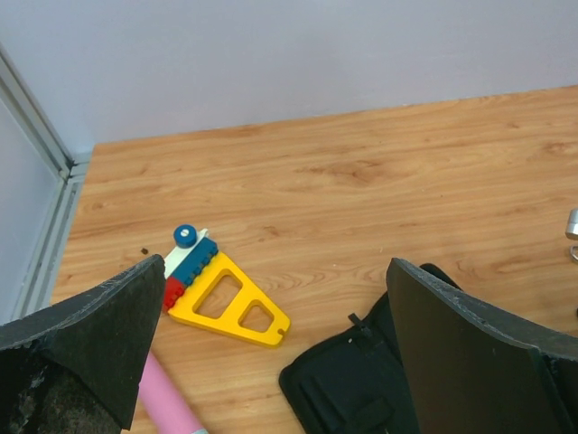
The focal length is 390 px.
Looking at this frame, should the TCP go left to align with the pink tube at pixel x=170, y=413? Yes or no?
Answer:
yes
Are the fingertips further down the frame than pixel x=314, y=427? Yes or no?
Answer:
No.
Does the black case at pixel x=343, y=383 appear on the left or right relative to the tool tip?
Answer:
I'd say right.
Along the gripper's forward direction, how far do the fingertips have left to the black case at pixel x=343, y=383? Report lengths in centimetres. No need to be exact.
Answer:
That'd be 4 centimetres.
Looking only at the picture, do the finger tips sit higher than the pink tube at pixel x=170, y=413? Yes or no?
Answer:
Yes.
